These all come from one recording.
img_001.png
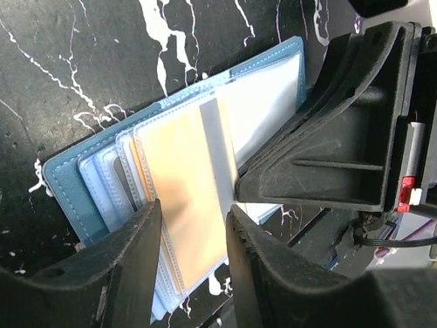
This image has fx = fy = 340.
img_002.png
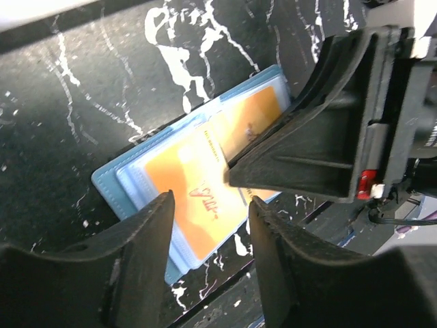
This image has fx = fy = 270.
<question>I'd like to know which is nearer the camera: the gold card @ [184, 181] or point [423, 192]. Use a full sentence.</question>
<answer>Out of the gold card @ [184, 181] and point [423, 192], closest to the camera is the gold card @ [184, 181].</answer>
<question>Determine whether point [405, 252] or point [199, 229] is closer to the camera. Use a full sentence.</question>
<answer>Of point [199, 229] and point [405, 252], the one nearer the lens is point [405, 252].</answer>
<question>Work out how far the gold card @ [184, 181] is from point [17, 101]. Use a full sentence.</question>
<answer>Measured point to point, the gold card @ [184, 181] and point [17, 101] are 4.0 inches apart.</answer>
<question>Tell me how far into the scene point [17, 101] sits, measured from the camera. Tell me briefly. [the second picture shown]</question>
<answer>Measured from the camera, point [17, 101] is 5.3 inches away.</answer>
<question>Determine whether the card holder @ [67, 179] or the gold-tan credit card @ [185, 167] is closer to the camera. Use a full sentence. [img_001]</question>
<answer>Between the card holder @ [67, 179] and the gold-tan credit card @ [185, 167], the lens is nearest to the card holder.</answer>
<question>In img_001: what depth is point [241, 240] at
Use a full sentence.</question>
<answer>The estimated depth of point [241, 240] from the camera is 4.0 inches.</answer>
